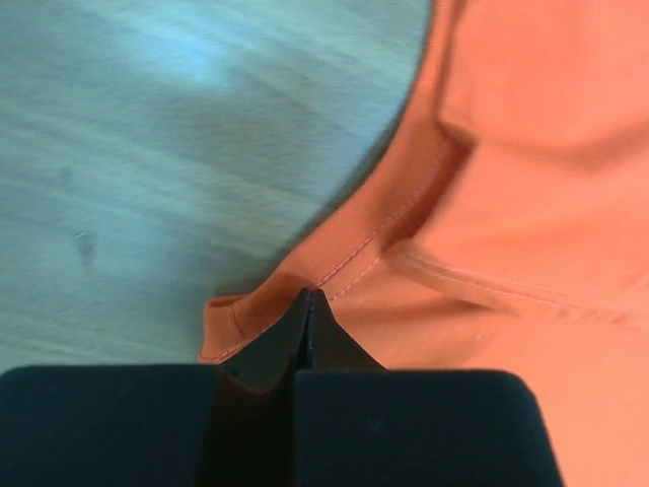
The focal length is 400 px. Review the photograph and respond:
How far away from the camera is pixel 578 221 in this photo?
6.28 inches

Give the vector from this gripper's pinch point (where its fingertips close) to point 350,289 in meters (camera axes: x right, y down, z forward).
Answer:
(0.015, -0.003, 0.004)

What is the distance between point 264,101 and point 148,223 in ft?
0.19

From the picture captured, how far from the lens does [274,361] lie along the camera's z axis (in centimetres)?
8.1

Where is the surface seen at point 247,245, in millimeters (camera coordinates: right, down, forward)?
(-29, -1, 145)

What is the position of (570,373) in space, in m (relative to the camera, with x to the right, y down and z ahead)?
(0.122, 0.063, 0.197)

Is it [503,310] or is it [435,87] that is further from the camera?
[503,310]

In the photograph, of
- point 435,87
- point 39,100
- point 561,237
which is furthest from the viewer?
point 561,237

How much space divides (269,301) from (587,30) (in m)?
0.15

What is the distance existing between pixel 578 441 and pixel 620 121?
0.17 meters

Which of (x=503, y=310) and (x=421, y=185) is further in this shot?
(x=503, y=310)

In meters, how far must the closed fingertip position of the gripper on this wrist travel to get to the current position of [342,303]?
0.01

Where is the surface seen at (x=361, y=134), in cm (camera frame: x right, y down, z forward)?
(1.2, -4.0, 14.0)

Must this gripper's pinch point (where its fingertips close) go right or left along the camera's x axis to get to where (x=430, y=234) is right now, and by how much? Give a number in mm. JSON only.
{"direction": "right", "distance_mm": 45}

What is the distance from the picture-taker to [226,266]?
0.15m

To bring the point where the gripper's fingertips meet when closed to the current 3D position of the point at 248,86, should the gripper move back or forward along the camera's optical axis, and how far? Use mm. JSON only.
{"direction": "back", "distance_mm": 21}

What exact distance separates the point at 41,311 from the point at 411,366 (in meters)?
0.15

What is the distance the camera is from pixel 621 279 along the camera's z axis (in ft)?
0.57

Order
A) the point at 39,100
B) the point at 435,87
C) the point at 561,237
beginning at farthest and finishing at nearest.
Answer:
the point at 561,237 → the point at 435,87 → the point at 39,100

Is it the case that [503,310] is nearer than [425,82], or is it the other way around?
[425,82]

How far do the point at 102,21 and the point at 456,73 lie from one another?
4.45 inches

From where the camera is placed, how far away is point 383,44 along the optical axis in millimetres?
131

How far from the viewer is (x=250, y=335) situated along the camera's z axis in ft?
0.49

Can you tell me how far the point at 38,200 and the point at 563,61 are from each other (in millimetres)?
187

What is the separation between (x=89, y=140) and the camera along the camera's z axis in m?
0.12

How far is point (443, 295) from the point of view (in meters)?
0.17

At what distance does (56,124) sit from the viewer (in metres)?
0.12
